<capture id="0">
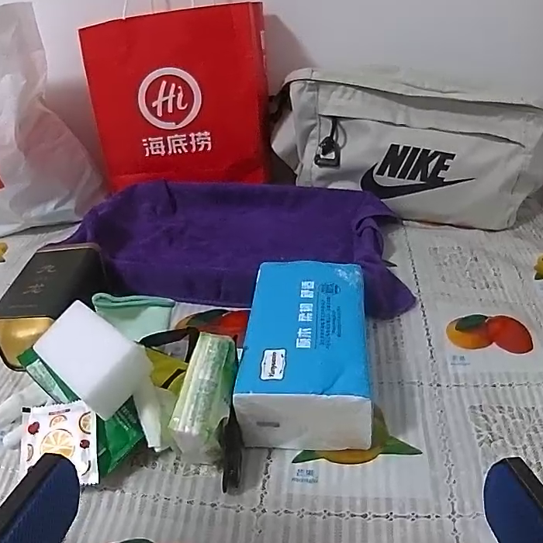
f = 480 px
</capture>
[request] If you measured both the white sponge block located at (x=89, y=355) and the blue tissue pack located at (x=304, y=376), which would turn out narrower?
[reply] white sponge block
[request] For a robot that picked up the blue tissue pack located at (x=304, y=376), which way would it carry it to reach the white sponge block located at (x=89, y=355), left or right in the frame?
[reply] left
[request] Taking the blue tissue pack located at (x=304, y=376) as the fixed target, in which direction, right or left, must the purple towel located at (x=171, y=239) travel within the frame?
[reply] right
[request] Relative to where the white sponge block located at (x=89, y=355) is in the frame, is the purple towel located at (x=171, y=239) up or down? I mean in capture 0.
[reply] up
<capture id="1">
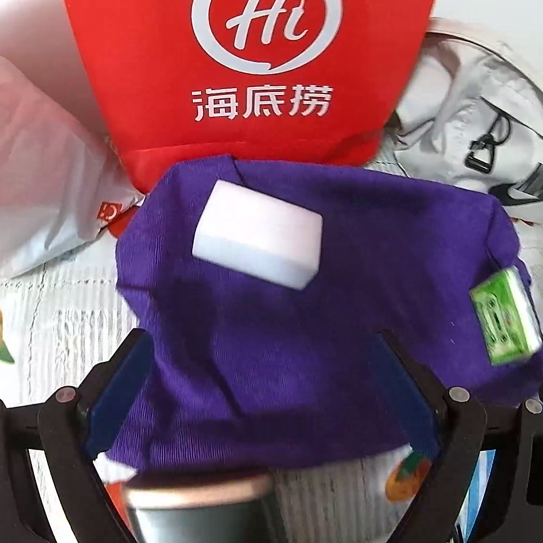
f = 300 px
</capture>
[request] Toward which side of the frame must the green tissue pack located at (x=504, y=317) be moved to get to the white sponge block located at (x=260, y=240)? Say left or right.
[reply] left
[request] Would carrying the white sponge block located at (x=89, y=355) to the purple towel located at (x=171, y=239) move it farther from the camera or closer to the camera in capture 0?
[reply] farther
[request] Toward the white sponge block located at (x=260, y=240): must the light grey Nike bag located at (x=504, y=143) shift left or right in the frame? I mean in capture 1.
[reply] left
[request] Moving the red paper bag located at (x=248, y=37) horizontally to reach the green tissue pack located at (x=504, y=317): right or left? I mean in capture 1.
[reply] right
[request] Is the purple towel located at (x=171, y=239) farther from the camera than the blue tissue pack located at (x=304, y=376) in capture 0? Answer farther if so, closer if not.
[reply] farther
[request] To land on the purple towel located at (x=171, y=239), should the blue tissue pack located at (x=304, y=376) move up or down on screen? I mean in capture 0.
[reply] up
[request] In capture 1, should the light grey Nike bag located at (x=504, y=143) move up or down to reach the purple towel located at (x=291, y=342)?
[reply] down
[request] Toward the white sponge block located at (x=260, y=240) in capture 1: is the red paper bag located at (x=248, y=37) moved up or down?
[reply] down
